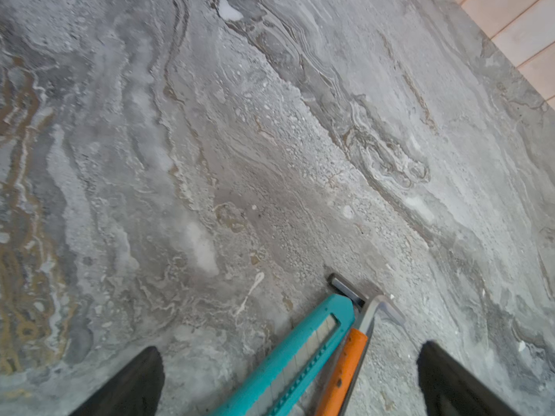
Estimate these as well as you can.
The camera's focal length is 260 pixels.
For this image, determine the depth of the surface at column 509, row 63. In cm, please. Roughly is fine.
38 cm
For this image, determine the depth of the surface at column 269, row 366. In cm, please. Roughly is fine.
15 cm
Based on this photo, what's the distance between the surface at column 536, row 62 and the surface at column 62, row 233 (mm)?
622 mm
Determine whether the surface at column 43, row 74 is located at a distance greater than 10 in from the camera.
no
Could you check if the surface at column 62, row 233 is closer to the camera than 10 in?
yes
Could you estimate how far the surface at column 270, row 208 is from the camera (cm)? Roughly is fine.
19 cm
